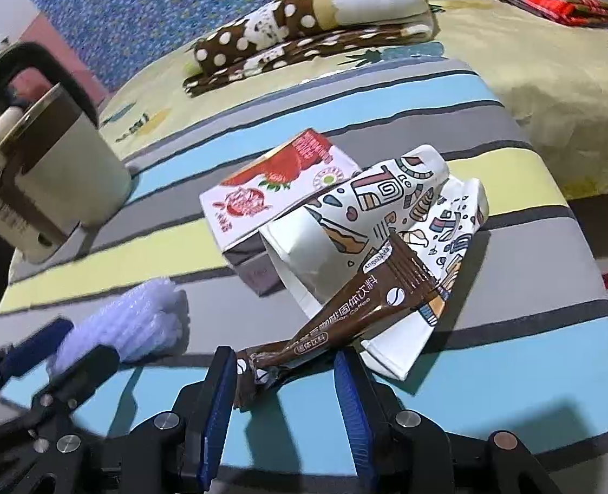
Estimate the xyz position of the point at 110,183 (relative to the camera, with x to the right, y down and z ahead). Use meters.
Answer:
(-0.186, -0.065, 0.282)

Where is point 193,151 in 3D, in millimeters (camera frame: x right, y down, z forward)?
(-105, -94, 301)

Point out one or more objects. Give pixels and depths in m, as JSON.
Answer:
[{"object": "squashed paper cup", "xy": [397, 218], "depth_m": 0.129}, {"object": "brown coffee packet", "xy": [345, 316], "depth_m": 0.116}, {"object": "strawberry carton", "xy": [278, 176], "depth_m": 0.161}]

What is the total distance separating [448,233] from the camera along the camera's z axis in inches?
4.68

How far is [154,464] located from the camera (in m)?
0.055

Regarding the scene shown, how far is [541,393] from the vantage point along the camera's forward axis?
8.9cm

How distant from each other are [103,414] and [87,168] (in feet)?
0.717

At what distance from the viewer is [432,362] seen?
113 millimetres

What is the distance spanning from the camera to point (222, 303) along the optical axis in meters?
0.170

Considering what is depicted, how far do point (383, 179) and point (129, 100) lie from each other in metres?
1.123

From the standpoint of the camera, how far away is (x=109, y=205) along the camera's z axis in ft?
0.937

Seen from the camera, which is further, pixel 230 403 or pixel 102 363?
pixel 102 363

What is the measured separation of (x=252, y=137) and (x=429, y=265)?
20.3cm

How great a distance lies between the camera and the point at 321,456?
106mm

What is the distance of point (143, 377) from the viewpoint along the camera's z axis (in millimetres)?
157

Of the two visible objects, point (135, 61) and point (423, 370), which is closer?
point (423, 370)

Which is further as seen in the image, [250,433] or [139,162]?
[139,162]

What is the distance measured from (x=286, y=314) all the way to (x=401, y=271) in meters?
0.060
